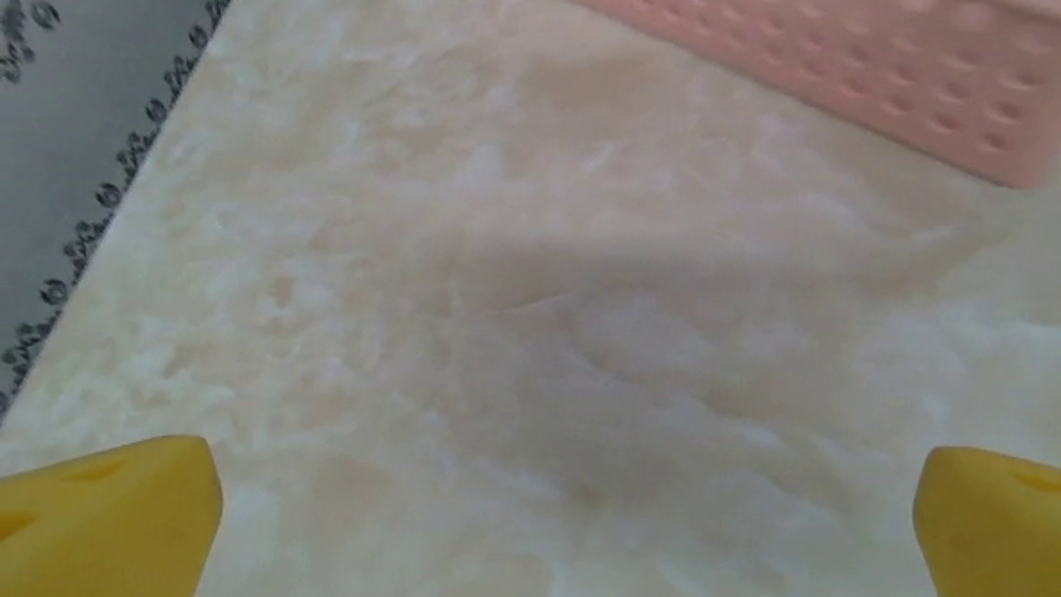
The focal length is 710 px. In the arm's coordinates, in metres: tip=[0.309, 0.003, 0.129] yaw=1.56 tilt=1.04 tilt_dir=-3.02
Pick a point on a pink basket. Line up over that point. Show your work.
Pink basket: at (771, 0)
Spot straight below the gripper: (659, 579)
Error right in the picture ≈ 0.051 m
Error up in the picture ≈ 0.158 m
Picture right, in the arm's axes = (cos(yaw), sin(yaw)) = (cos(1.56), sin(1.56)) = (0.011, 1.000)
Picture up, in the arm's axes = (-sin(yaw), cos(yaw)) = (-1.000, 0.011)
Move = error right · picture right + error up · picture up = 0.051 · (0.011, 1.000) + 0.158 · (-1.000, 0.011) = (-0.157, 0.053) m
Goal = tip + move = (0.309, 0.003) + (-0.157, 0.053) = (0.152, 0.056) m
Length of the move = √((-0.157)² + 0.053²) = 0.166 m
Already lined up (within 0.02 m)? 0.166 ≥ 0.02, so no
